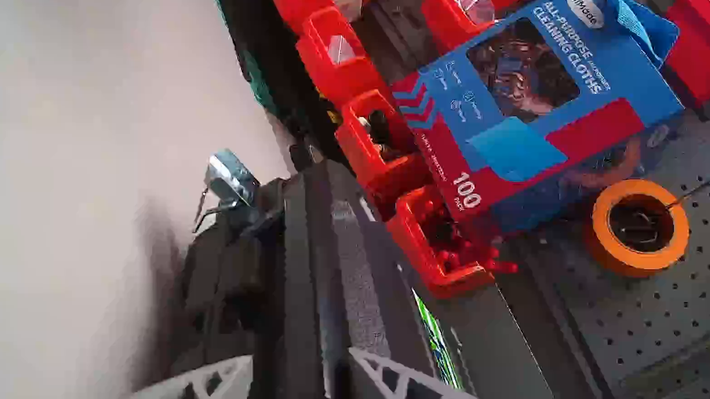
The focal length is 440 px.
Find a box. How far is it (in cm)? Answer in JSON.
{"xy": [549, 110], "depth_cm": 40.6}
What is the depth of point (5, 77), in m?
0.21
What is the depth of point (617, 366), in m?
0.49
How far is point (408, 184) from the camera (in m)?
0.50
